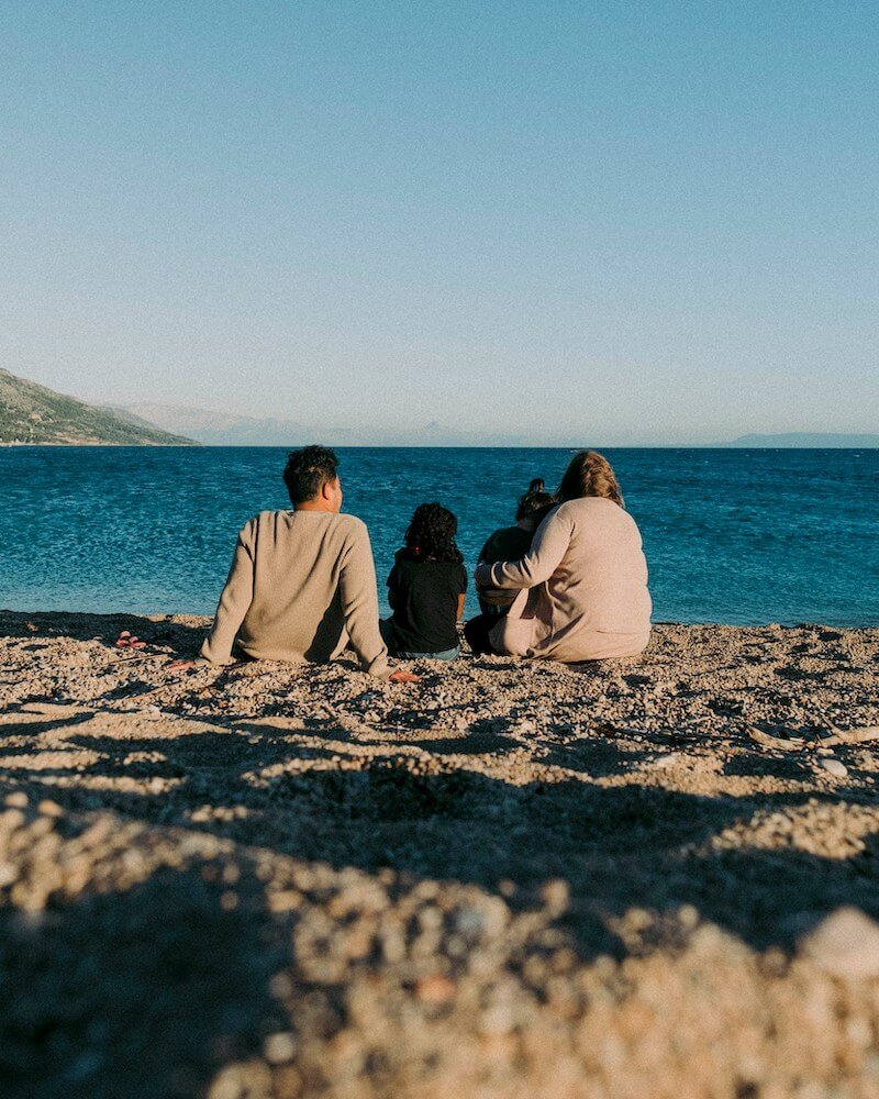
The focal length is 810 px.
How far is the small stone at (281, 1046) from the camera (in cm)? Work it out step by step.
Opposite edges: (262, 1048), (296, 1048)
Real size ~ 4.9 cm
Size in the image = 296 - 262 = 34 px
Distance from the camera = focal length * real size / size in the image = 810 * 4.9 / 34 = 116.7 cm
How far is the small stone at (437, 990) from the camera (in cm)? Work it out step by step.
Opposite edges: (414, 989), (455, 989)
Real size ~ 6.7 cm
Size in the image = 455 - 414 = 41 px
Distance from the camera = focal length * real size / size in the image = 810 * 6.7 / 41 = 132.4 cm
